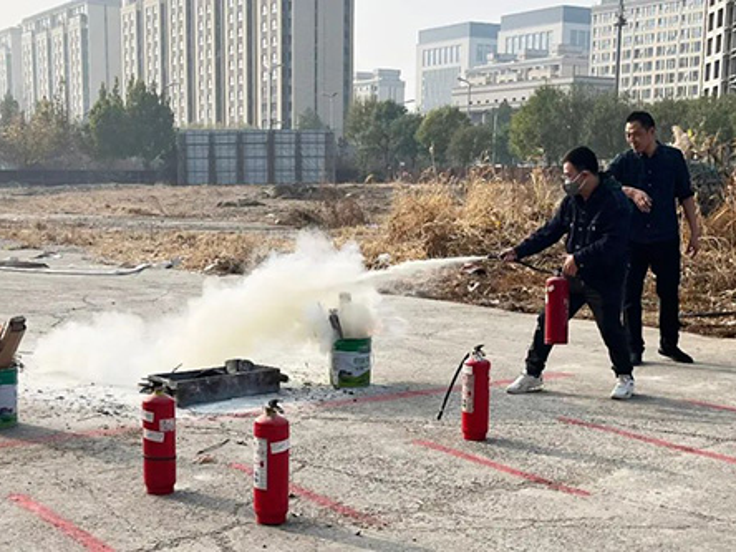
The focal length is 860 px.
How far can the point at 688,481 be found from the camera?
4906 millimetres

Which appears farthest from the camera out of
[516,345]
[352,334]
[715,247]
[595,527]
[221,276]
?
[221,276]

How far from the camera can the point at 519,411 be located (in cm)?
630

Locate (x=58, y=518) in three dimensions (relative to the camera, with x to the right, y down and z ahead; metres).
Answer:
(-1.52, 1.19, 4.18)

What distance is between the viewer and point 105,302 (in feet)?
38.0

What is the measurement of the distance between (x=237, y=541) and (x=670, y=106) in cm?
6767

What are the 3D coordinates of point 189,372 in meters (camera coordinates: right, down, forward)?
(-1.35, 0.73, 6.44)

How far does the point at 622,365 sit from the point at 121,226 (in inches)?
896

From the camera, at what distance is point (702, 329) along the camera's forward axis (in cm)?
974

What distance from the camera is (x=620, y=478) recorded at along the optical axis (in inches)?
195

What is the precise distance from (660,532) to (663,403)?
258cm

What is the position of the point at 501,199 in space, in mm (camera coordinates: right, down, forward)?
(2399, -1374, 15566)

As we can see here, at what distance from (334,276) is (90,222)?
921 inches

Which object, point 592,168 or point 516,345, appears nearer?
point 592,168

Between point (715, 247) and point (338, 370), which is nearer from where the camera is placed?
point (338, 370)

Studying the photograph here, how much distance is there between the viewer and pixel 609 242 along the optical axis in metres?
6.37

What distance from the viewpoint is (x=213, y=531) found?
408cm

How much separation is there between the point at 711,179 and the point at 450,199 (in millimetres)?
4415

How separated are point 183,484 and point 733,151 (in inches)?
505

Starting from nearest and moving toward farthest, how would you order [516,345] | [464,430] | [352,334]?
[464,430]
[352,334]
[516,345]

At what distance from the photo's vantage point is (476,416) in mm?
5480

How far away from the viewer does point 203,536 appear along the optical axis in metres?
4.01

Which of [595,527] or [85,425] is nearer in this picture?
[595,527]
